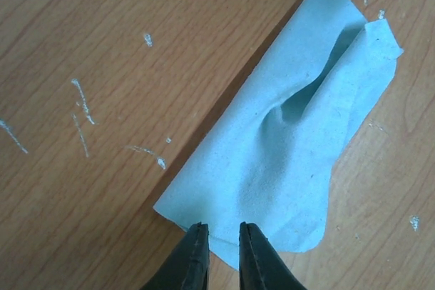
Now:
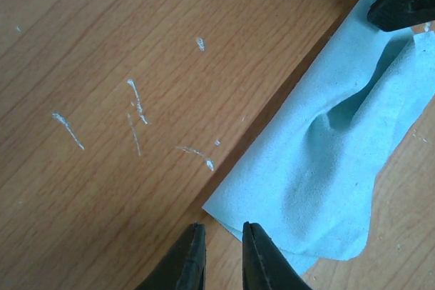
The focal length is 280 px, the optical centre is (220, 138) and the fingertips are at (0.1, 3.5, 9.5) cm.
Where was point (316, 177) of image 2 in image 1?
[269, 171]
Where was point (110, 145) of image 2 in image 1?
[56, 147]
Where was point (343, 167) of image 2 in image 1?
[295, 160]
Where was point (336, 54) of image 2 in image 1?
[286, 46]
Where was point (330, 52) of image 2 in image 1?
[280, 44]
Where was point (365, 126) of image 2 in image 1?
[317, 118]
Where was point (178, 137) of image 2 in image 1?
[127, 136]
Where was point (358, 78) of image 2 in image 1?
[309, 69]
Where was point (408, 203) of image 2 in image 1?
[365, 193]
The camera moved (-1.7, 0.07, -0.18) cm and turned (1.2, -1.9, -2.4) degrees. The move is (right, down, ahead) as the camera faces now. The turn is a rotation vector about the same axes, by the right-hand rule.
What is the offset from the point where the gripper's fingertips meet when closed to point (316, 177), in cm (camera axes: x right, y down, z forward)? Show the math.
Match in image 1: (269, 171)
Lens distortion: small
Corrected for the turn = (269, 171) rotated by (-1.2, 1.9, 2.4) degrees = (277, 179)
Parallax in x = 277 − 316 = -39 px
Pixels from centre = 277 − 220 = 57 px
Depth = (focal length × move right − pixels from centre × move ahead) ÷ parallax = (280 × (-1.7) − 57 × (-0.18)) ÷ (-39) = (-476 − (-10.26)) ÷ (-39) = -465.74 ÷ (-39) = 11.9 cm
Right of the camera = (x − centre x) × depth ÷ focal length = (316 − 220) × 11.9 ÷ 280 = 4.1 cm
Down from the camera = (y − centre y) × depth ÷ focal length = (177 − 138) × 11.9 ÷ 280 = 1.7 cm
From the fingertips = (right, down, depth) − fingertips = (4.1, 1.7, 11.9) − (0.1, 3.5, 9.5) = (4.0, -1.8, 2.4) cm
If I closed now, would that point be between the fingertips? no
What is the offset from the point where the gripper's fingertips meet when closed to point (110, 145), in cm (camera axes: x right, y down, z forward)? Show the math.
Match in image 1: (56, 147)
Lens distortion: small
Corrected for the turn = (56, 147) rotated by (-1.2, 1.9, 2.4) degrees = (68, 146)
Parallax in x = 68 − 110 = -42 px
Pixels from centre = 68 − 220 = -152 px
Depth = (focal length × move right − pixels from centre × move ahead) ÷ parallax = (280 × (-1.7) − (-152) × (-0.18)) ÷ (-42) = (-476 − 27.36) ÷ (-42) = -503.36 ÷ (-42) = 12.0 cm
Right of the camera = (x − centre x) × depth ÷ focal length = (110 − 220) × 12.0 ÷ 280 = -4.7 cm
Down from the camera = (y − centre y) × depth ÷ focal length = (145 − 138) × 12.0 ÷ 280 = 0.3 cm
From the fingertips = (right, down, depth) − fingertips = (-4.7, 0.3, 12.0) − (0.1, 3.5, 9.5) = (-4.8, -3.2, 2.5) cm
If I closed now, would that point be between the fingertips? no
